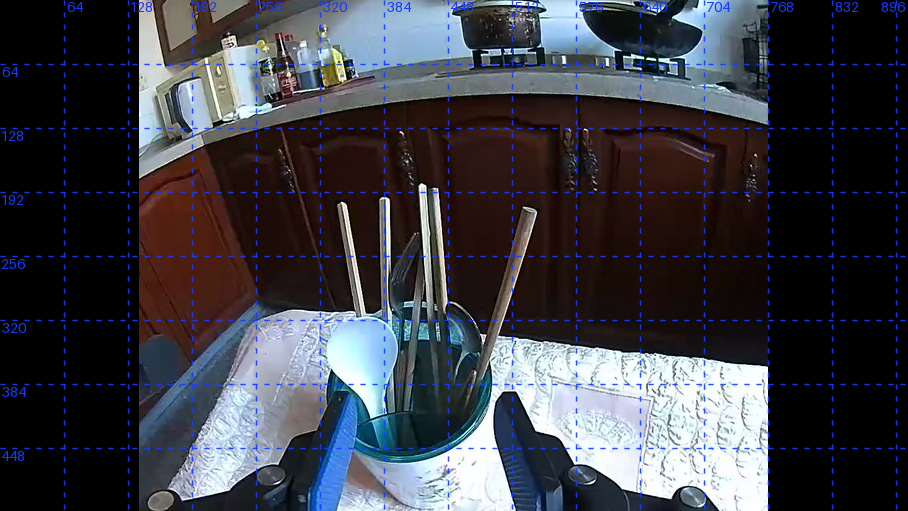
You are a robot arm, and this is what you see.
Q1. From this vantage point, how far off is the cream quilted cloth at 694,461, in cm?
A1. Around 27 cm.

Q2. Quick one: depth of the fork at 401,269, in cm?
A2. I'd estimate 29 cm.

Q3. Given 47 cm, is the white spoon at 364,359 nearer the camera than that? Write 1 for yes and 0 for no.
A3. 1

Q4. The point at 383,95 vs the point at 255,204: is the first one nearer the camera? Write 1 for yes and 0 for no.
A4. 1

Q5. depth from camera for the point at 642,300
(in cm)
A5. Depth: 93 cm.

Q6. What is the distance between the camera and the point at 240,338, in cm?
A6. Around 134 cm.

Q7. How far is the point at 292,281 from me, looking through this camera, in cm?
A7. Maybe 133 cm.

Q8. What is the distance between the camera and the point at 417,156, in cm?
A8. The point at 417,156 sits about 94 cm away.

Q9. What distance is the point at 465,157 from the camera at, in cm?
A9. The depth is 90 cm.

